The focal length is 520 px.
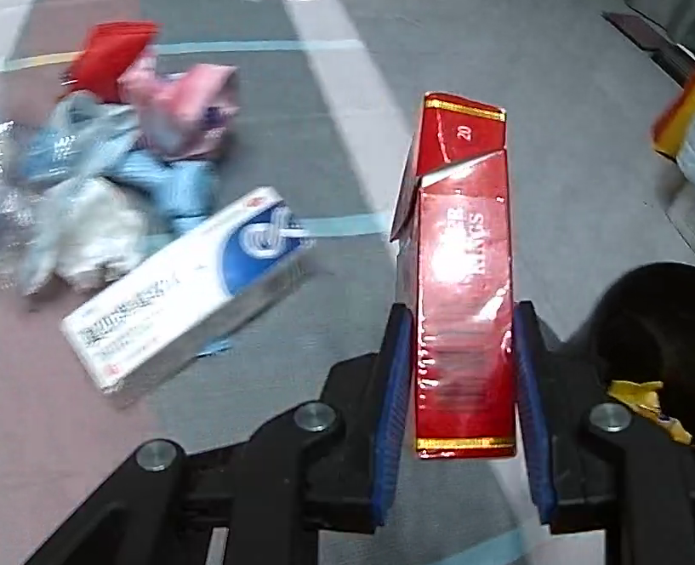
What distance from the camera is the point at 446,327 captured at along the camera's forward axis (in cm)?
11.4

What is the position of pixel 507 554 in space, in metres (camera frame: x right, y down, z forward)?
(0.069, 0.136, 0.222)

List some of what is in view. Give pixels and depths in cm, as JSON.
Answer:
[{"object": "striped rug", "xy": [276, 85], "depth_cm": 39.7}, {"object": "red cigarette carton", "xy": [461, 272], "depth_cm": 11.7}]

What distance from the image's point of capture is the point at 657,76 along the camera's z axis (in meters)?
1.48

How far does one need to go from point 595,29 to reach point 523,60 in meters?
0.57

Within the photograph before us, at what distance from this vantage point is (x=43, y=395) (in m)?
0.23

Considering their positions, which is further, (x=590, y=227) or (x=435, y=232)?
(x=590, y=227)

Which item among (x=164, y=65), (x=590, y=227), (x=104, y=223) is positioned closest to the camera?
(x=104, y=223)

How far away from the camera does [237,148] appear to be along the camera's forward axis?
350 mm

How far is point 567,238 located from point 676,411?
581 millimetres

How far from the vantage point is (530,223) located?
95.2cm

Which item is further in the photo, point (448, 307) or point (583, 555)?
point (583, 555)

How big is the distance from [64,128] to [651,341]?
0.48 metres

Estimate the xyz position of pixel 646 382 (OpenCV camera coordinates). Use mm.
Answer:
(271, 104, 427)

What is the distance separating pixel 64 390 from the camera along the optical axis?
0.24 m

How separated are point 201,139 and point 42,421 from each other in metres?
0.19

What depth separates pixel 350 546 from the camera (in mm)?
219

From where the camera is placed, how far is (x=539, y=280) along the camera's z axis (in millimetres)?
873
